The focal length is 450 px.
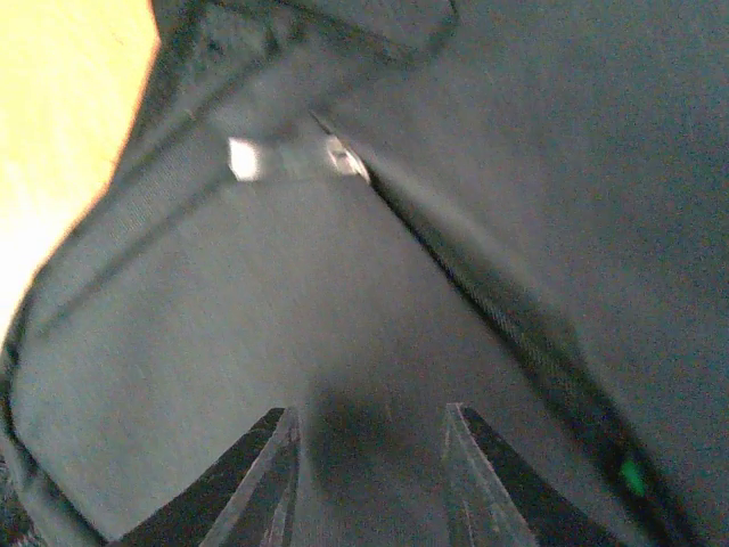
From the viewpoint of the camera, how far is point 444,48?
150mm

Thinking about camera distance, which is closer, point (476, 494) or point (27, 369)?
point (476, 494)

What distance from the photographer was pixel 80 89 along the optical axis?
0.751ft

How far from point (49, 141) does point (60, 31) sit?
63mm

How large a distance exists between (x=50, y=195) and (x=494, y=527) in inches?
9.60

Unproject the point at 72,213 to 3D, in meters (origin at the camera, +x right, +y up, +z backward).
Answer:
(-0.144, 0.029, -0.217)

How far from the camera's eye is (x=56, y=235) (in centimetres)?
21.4

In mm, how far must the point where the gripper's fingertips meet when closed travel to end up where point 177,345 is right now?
131

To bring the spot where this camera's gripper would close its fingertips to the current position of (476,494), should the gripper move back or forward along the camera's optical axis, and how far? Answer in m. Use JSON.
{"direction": "back", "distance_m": 0.021}

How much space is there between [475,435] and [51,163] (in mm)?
242

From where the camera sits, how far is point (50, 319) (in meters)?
0.206

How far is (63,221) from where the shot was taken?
0.216 m

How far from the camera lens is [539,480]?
64 millimetres

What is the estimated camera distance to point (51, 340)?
0.669 ft

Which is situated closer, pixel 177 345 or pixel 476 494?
pixel 476 494

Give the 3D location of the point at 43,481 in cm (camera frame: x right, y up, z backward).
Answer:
(-14.0, -9.1, -19.2)

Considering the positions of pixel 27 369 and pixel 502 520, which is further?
pixel 27 369

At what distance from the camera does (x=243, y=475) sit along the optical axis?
0.064m

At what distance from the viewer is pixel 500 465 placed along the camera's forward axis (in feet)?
0.221

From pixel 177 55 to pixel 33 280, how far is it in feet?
0.433

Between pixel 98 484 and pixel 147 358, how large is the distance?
0.056m

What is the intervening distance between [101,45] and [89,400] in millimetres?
182

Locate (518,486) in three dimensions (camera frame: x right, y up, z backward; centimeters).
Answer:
(2.1, -3.0, -6.2)

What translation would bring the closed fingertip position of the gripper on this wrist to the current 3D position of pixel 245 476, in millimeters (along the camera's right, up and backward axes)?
(-19, 4, 30)
